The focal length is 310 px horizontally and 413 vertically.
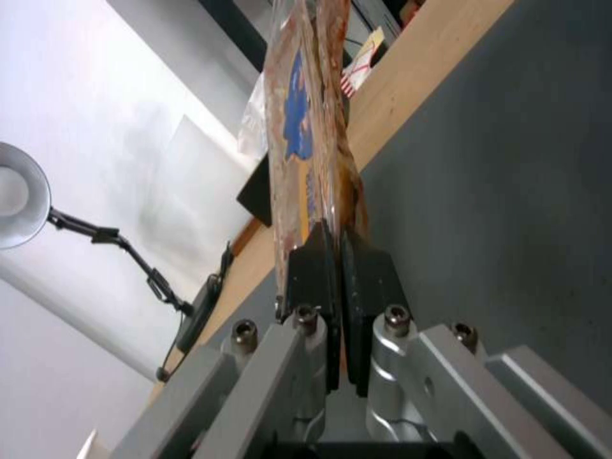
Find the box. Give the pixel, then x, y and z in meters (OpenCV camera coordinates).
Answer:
(305, 128), at (-0.001, -0.041, 0.168)

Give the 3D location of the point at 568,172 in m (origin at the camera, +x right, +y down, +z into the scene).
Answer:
(0.134, -0.022, 0.157)

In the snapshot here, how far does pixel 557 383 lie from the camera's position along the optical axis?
0.065 metres

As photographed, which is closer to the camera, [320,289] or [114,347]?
[320,289]

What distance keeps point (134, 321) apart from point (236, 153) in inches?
27.45

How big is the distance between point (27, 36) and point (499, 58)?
864 mm

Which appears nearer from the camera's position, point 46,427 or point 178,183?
point 178,183

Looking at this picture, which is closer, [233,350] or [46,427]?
[233,350]

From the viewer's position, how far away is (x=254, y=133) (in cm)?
57.5

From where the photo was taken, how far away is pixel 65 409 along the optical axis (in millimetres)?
1002

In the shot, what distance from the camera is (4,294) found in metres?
1.022

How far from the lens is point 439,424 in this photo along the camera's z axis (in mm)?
72

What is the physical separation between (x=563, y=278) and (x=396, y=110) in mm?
276

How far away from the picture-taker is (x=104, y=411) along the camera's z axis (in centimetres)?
105.4

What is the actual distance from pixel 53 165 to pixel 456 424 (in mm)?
1010

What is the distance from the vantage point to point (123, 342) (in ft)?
3.730

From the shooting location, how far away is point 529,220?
0.162 meters

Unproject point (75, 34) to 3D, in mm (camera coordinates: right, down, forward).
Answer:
(-469, -296, 619)
